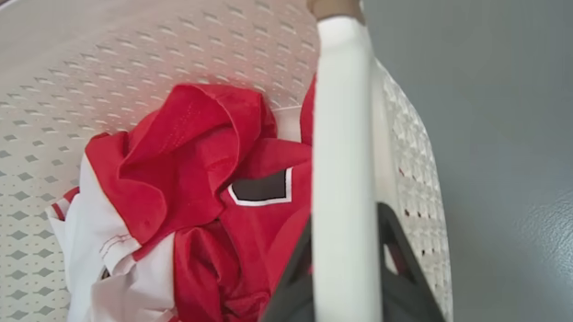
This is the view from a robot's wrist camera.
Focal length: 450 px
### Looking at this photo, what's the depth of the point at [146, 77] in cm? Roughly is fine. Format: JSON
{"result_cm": 24}

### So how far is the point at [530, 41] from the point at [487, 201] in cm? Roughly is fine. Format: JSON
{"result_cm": 9}

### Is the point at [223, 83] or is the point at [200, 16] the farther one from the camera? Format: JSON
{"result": "point at [223, 83]"}

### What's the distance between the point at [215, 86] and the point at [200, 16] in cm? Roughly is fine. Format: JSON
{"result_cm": 5}

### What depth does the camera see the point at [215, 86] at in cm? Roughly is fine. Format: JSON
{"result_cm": 24}

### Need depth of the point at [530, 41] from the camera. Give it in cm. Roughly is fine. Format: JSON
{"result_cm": 23}

